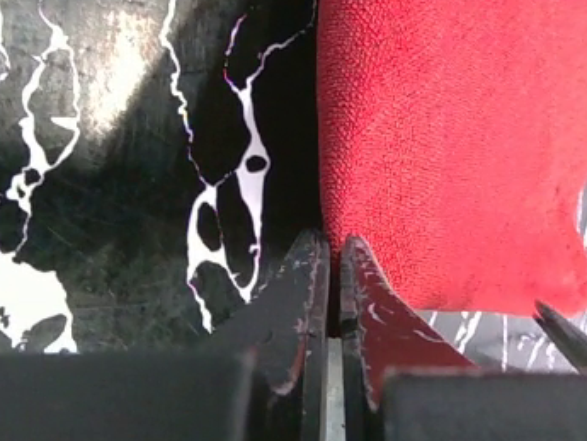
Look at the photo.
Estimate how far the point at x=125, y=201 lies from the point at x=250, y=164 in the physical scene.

4 centimetres

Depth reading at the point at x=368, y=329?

10 centimetres

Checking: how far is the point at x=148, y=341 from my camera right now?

16 centimetres

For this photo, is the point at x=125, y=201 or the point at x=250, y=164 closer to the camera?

The point at x=125, y=201

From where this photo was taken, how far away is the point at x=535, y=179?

27 centimetres

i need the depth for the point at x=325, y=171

15 centimetres

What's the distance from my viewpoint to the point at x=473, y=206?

23 centimetres

